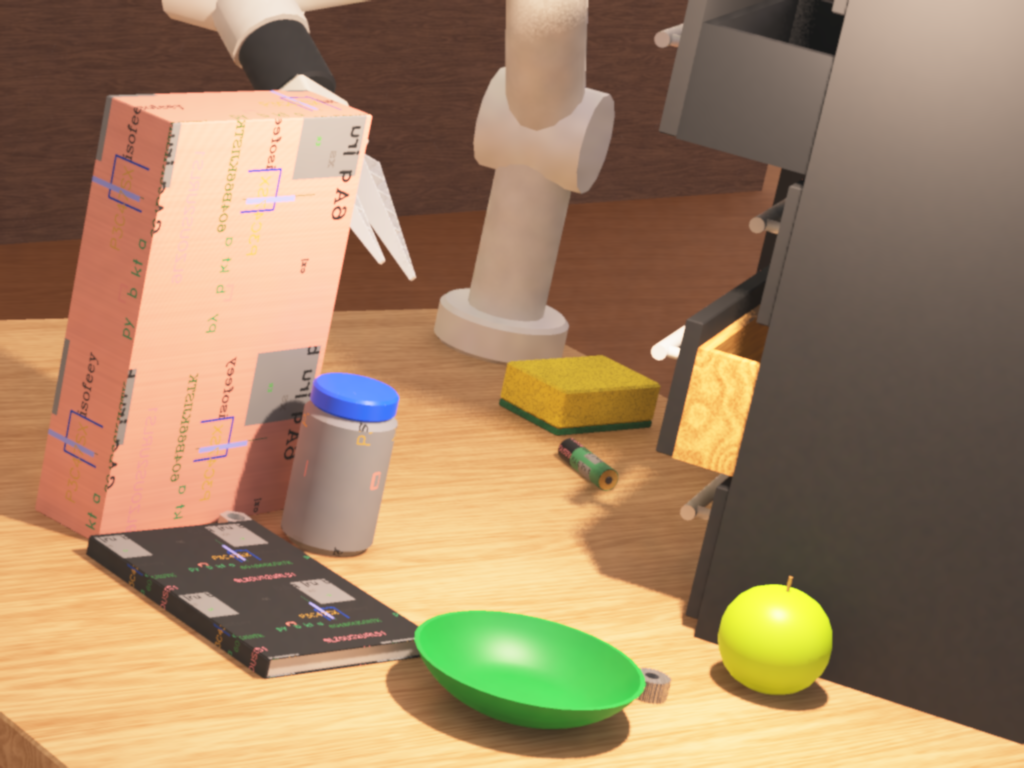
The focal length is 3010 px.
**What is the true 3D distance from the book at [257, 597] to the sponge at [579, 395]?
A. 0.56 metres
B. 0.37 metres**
A

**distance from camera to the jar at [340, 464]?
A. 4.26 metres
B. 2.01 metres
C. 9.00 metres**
B

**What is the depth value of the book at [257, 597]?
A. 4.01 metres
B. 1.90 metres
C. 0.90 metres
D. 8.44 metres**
B

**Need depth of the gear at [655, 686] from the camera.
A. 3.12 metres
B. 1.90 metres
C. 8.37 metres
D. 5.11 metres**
B

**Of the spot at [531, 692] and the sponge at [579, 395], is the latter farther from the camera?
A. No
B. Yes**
B

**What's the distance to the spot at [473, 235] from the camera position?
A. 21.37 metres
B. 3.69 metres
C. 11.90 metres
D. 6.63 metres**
D

